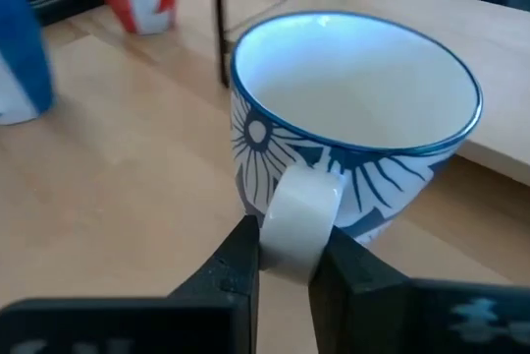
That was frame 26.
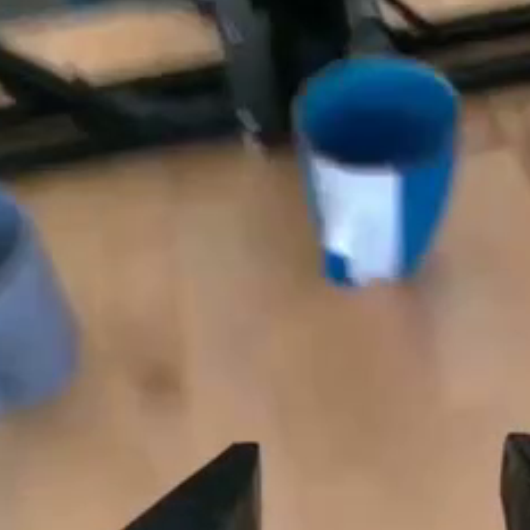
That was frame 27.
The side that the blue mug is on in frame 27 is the right.
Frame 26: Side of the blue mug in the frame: right.
